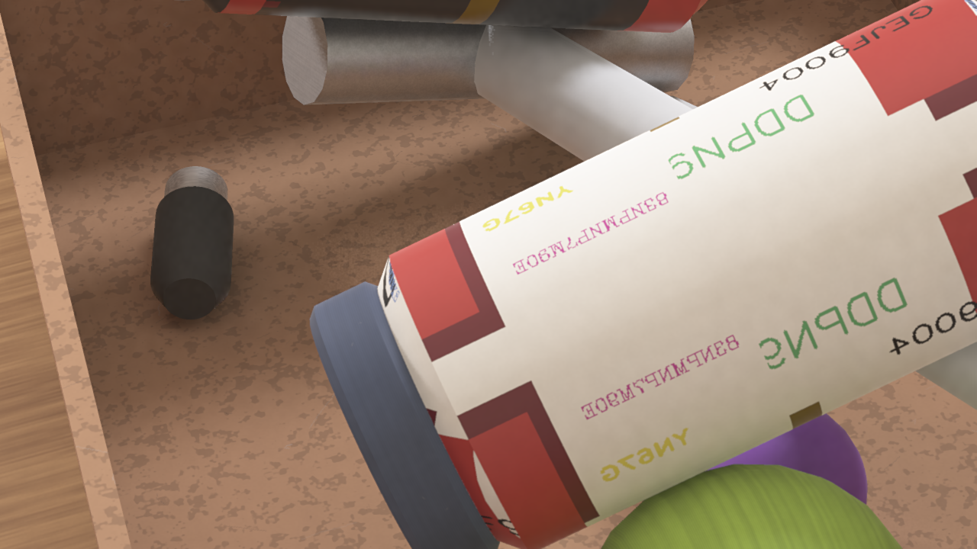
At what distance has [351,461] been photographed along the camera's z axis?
723 millimetres

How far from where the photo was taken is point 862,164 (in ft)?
1.879

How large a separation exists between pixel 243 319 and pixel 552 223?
20.1 cm

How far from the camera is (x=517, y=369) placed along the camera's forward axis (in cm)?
57.3

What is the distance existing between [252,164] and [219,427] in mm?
110

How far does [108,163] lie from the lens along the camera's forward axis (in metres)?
0.829

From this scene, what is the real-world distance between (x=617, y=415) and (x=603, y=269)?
28 millimetres

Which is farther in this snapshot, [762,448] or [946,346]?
[762,448]

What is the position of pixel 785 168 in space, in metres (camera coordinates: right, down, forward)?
(0.057, -0.020, 0.575)

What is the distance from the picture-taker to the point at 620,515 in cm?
70.0

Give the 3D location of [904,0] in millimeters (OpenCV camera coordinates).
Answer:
(117, -77, 847)

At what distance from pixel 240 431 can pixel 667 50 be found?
16.3 centimetres

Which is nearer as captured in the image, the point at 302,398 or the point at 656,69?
the point at 302,398

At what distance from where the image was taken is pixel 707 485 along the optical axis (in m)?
0.598

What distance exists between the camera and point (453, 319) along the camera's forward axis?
57.8 centimetres

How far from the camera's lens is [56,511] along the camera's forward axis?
28.44 inches

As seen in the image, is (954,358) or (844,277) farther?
(954,358)
